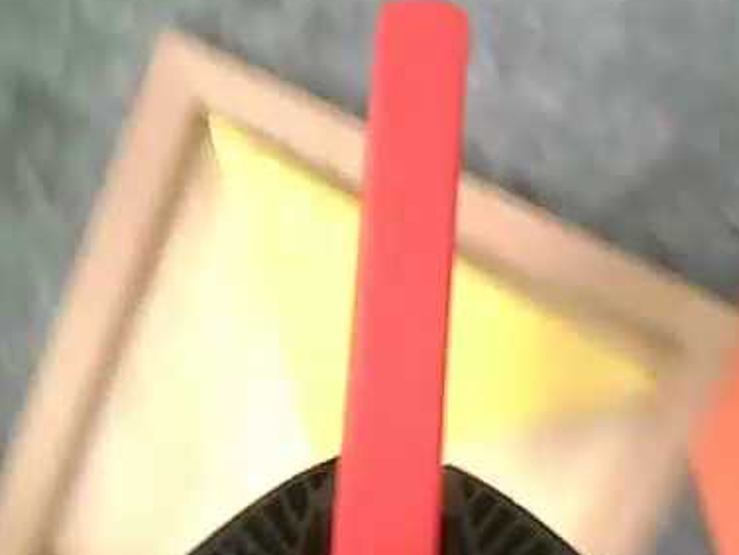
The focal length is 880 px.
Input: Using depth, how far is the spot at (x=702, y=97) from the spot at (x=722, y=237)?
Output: roughly 1.1 inches
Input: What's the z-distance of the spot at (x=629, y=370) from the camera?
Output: About 7.2 inches.
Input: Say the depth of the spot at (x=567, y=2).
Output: 7.2 inches.
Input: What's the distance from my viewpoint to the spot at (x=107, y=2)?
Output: I'd say 8.1 inches.
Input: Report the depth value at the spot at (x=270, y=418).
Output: 7.8 inches, roughly.
